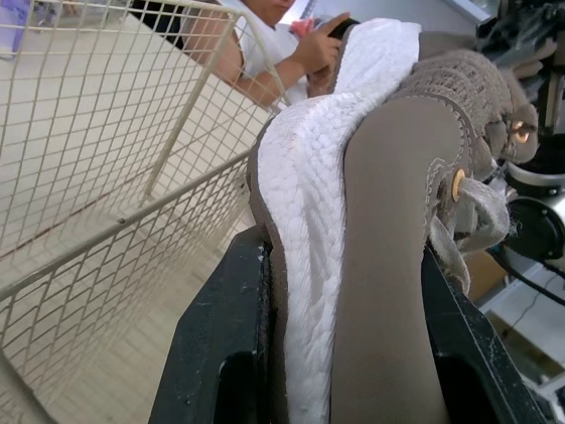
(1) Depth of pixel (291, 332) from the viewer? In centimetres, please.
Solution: About 6.4 centimetres from the camera.
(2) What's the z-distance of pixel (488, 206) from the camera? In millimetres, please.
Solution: The camera is 106 millimetres from pixel (488, 206).
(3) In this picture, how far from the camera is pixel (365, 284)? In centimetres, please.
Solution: 6.3 centimetres.
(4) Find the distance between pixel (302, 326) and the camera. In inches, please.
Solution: Depth: 2.5 inches.
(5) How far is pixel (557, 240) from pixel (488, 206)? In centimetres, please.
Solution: About 30.8 centimetres.
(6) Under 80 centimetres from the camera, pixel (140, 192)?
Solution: yep
